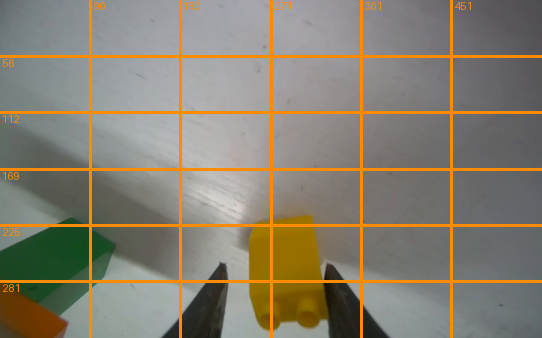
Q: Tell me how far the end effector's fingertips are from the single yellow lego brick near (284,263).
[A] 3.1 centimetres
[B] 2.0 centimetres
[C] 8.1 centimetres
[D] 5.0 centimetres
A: [B]
